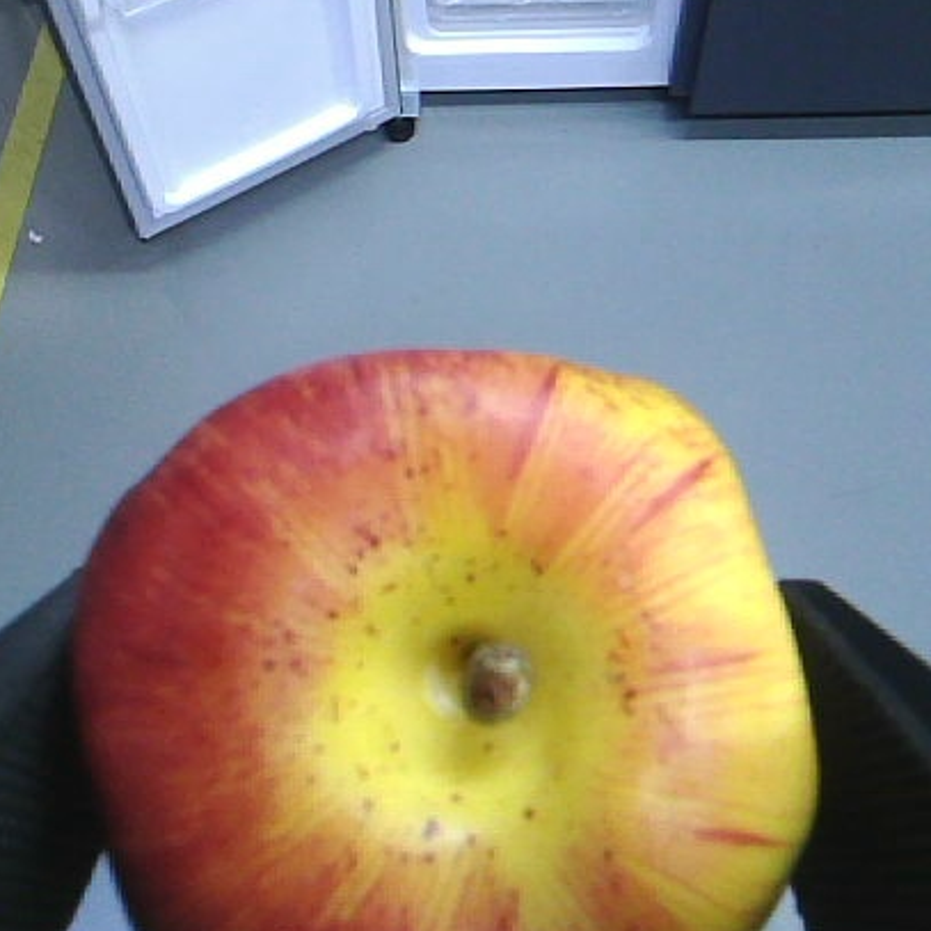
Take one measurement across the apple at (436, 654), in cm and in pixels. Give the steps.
Actual size ≈ 6.3 cm
Endpoints: (74, 654), (794, 654)
Size in the image = 794 - 74 = 720 px
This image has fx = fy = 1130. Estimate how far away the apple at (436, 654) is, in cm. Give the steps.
Distance from the camera = focal length * actual size / size in the image = 1130 * 6.3 / 720 = 9.9 cm
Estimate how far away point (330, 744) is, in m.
0.093
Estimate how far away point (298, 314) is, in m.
1.368
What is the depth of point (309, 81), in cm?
137.0
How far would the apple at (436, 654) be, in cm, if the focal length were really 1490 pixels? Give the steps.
Distance from the camera = focal length * actual size / size in the image = 1490 * 6.3 / 720 = 13.0 cm
